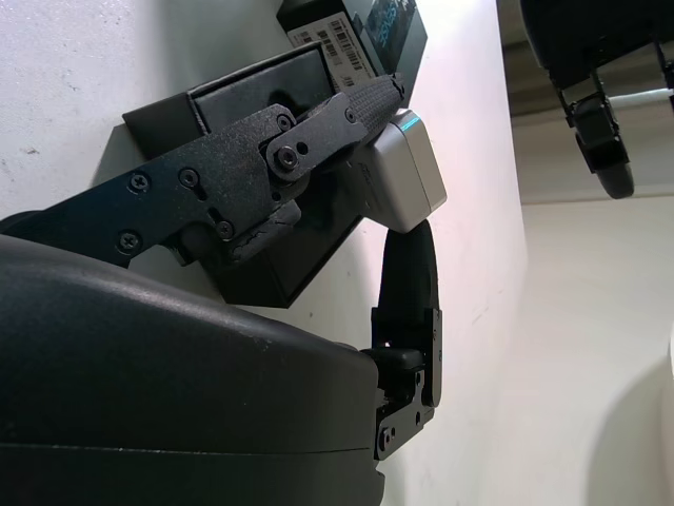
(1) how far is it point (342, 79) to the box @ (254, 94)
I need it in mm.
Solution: 103 millimeters
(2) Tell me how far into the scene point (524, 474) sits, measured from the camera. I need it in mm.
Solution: I'd say 805 millimeters.
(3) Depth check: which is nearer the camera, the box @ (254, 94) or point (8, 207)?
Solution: Point (8, 207), it seems.
